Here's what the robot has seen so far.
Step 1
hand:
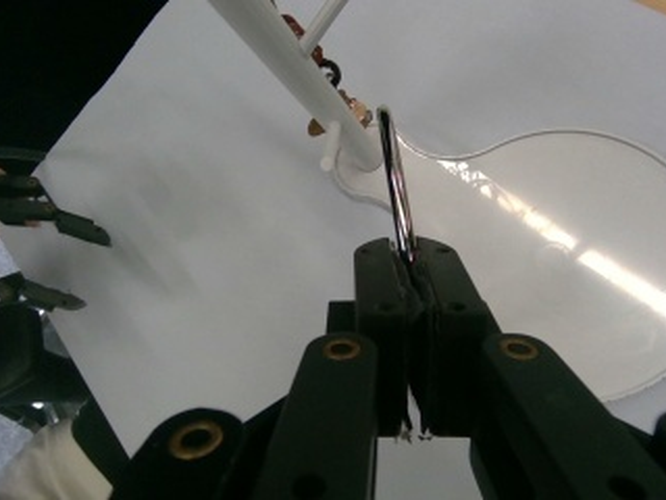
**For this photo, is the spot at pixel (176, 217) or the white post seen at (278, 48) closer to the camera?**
Closer: the white post seen at (278, 48)

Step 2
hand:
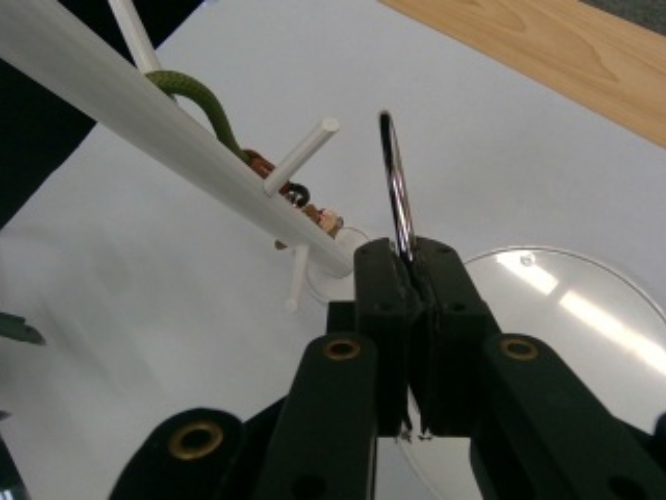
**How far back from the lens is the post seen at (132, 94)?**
I'd say 141 millimeters.

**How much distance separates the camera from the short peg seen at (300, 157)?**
187 millimeters, roughly.

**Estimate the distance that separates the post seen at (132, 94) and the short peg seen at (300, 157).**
Close to 67 millimeters.

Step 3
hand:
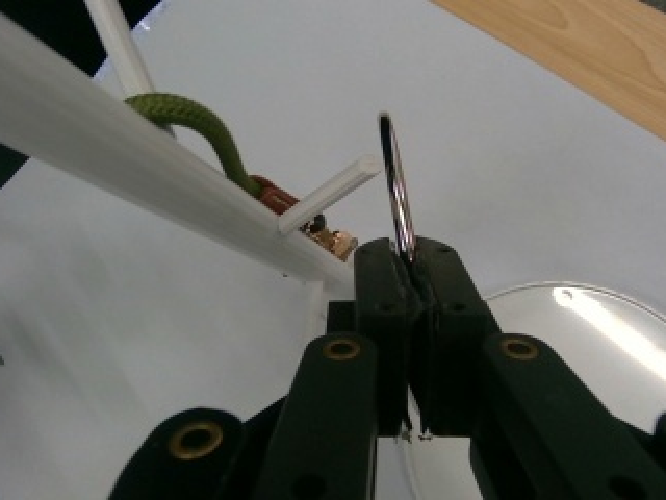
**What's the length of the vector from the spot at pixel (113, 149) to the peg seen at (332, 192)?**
Around 65 millimeters, point to point.

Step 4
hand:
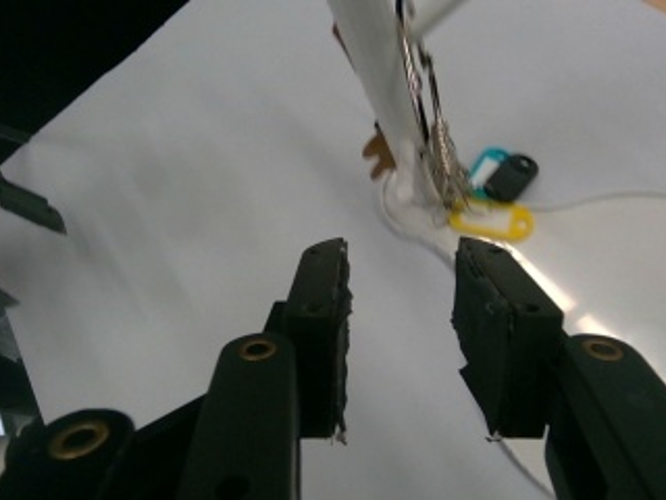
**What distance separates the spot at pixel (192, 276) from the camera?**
Looks like 336 millimeters.

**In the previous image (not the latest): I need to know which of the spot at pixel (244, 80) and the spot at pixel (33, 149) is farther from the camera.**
The spot at pixel (244, 80), it's more distant.

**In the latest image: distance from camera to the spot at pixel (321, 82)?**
352 millimeters.

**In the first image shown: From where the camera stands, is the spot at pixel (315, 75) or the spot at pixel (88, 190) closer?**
The spot at pixel (315, 75), it seems.

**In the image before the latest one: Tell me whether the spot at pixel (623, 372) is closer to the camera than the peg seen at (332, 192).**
no

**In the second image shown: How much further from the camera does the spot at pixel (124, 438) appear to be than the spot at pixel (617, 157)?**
80 millimeters more distance.

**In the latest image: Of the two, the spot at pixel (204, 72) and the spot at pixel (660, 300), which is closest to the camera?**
The spot at pixel (660, 300) is closer to the camera.

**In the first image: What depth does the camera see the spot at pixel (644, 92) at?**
About 275 millimeters from the camera.

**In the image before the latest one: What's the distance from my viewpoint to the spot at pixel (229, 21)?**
394 millimeters or so.

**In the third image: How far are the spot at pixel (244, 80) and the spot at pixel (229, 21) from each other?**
Around 63 millimeters.

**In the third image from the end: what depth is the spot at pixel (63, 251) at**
449 millimeters.

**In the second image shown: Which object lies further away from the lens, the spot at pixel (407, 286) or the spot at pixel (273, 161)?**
The spot at pixel (273, 161) is further away.

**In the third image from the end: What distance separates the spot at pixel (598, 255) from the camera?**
273 millimeters or so.

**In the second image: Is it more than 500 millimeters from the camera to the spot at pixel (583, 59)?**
no

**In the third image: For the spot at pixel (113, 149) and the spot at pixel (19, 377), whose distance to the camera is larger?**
That would be the spot at pixel (19, 377).

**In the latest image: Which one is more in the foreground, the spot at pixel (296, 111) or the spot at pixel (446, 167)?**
Should be the spot at pixel (446, 167).

